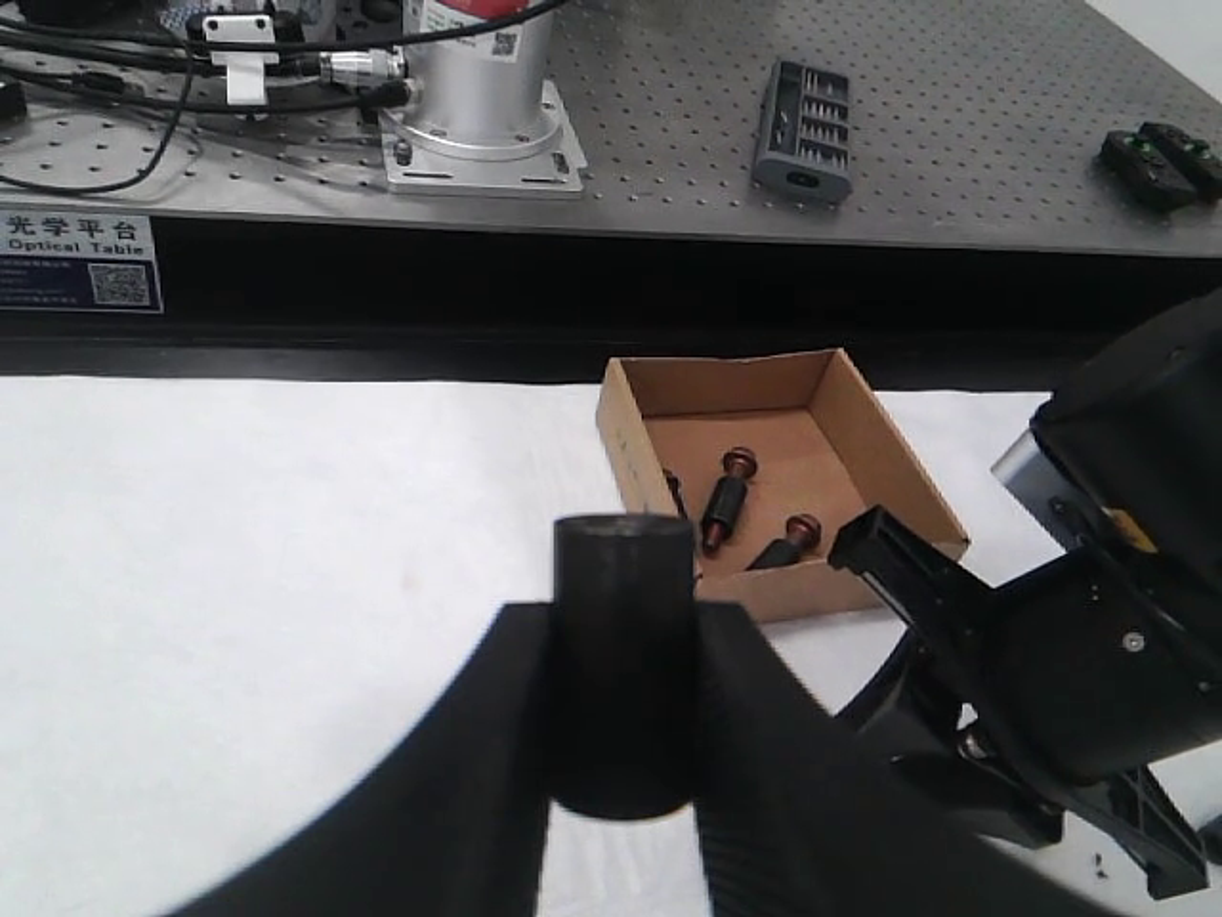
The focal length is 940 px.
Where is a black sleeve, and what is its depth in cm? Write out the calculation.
Pixel: (621, 574)
Opposite edges: (616, 820), (626, 515)
Apparent span = √((626 − 616)² + (820 − 515)²) = 305 px
Real span ≈ 3.5 cm
Distance = focal length × real span ÷ apparent span = 940 × 3.5 ÷ 305 = 10.8 cm
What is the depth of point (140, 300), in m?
0.566
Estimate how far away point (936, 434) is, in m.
0.594
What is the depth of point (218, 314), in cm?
58.1
